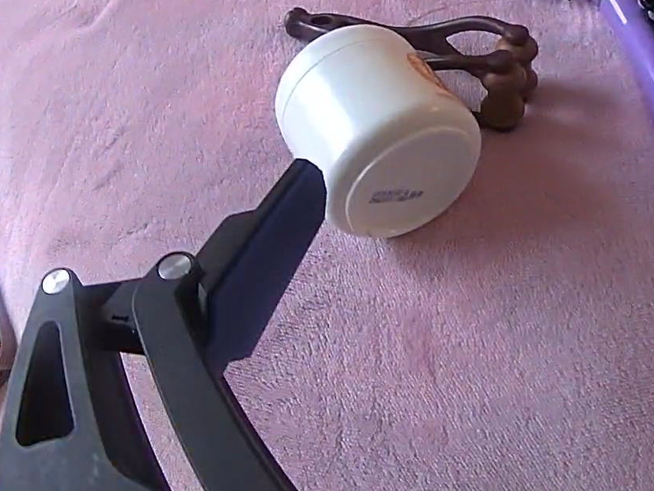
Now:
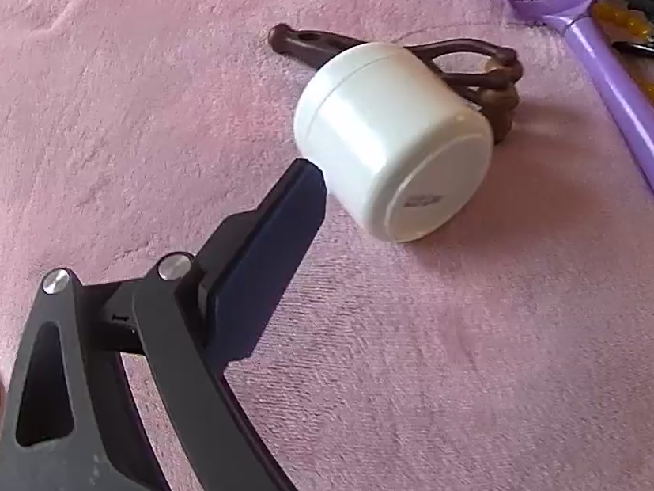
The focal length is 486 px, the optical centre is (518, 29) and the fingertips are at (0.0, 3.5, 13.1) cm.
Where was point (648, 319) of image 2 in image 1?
[649, 346]
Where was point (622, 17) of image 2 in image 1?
out of view
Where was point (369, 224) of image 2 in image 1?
[333, 216]
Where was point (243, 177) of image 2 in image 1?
[240, 164]
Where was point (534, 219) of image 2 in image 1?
[536, 221]
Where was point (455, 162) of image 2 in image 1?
[429, 155]
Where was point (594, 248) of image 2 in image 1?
[599, 257]
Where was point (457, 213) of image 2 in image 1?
[446, 210]
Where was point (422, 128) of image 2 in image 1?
[383, 118]
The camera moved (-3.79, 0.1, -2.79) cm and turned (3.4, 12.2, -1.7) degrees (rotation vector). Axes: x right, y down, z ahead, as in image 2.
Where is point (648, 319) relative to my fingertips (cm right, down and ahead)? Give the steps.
Same point in image 1: (649, 346)
Lens distortion: noticeable, but triangulation still works here
With the camera's turn undone = (649, 346) rotated by (-3.4, -12.2, 1.7) degrees = (536, 380)
Shift in x = 536 − 648 = -112 px
Pixels from centre = 536 − 518 = 18 px
Depth = (focal length × move right − pixels from centre × move ahead) ÷ shift = (486 × (-3.79) − 18 × (-2.79)) ÷ (-112) = (-1841.94 − (-50.22)) ÷ (-112) = -1791.72 ÷ (-112) = 16.0 cm
Right of the camera ≈ 5.0 cm
Down from the camera ≈ 11.3 cm
Offset = (right, down, depth) − fingertips = (5.0, 11.3, 16.0) − (0.0, 3.5, 13.1) = (5.0, 7.8, 2.9) cm
Between the fingers? no
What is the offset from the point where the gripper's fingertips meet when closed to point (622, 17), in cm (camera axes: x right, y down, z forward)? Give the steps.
Same point in image 1: out of view, so can't triangulate
Estimated depth ≈ 30.1 cm
Right of the camera ≈ 6.6 cm
Down from the camera ≈ -0.8 cm
Offset = (right, down, depth) − fingertips = (6.6, -0.8, 30.1) − (0.0, 3.5, 13.1) = (6.6, -4.3, 17.0) cm
Between the fingers? no
